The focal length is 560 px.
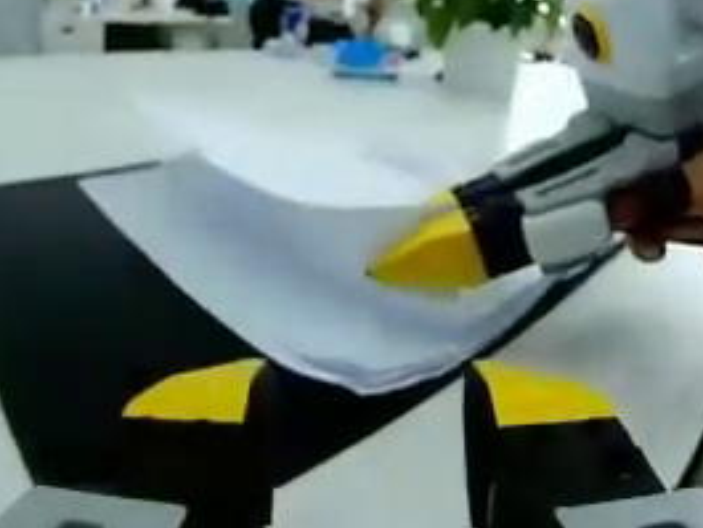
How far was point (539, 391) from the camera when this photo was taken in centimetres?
10.1

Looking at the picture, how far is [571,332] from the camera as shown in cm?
26.3

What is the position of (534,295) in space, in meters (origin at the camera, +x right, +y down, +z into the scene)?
(0.096, 0.020, 0.289)

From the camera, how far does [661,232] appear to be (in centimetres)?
22.1

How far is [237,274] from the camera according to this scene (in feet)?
0.948

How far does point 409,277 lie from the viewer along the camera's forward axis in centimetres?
22.9

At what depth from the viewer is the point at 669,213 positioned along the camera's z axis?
19.5 centimetres

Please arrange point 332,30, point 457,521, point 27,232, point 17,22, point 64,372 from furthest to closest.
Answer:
point 332,30 → point 17,22 → point 27,232 → point 64,372 → point 457,521

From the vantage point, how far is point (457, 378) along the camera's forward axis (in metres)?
0.228

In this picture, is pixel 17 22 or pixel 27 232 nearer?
pixel 27 232

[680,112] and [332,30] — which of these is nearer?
[680,112]

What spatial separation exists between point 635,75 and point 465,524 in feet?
0.557

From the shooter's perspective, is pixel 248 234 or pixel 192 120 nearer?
pixel 248 234

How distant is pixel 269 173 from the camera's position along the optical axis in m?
0.444

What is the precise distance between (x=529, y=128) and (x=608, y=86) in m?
0.535

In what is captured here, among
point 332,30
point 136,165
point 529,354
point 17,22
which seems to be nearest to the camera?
point 529,354

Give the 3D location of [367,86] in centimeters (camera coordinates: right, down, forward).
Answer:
(2.7, -30.0, 91.8)

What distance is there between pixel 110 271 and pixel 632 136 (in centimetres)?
25.6

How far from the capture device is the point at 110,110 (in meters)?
0.599

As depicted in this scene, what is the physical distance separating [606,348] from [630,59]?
0.135 m

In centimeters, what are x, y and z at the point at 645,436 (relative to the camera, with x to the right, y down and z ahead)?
(11.2, 7.3, 19.2)

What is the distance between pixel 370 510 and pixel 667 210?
0.153 metres

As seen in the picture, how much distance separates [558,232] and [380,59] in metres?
0.882
